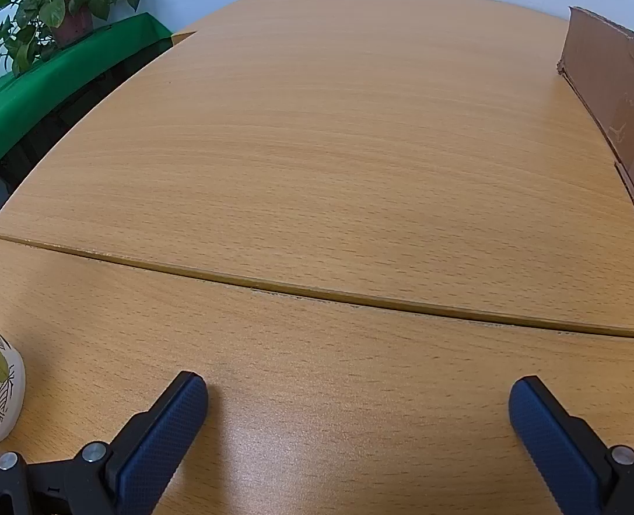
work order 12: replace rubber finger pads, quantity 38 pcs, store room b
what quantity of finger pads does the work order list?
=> the work order lists 38 pcs of rubber finger pads.
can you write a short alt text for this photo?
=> a robot gripper with blue-padded fingers hovers over a mostly bare wooden table.
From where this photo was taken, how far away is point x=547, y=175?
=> Approx. 166mm
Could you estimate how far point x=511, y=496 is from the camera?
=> Approx. 79mm
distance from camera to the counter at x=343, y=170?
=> Approx. 176mm
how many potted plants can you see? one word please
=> one
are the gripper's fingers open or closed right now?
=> wide open
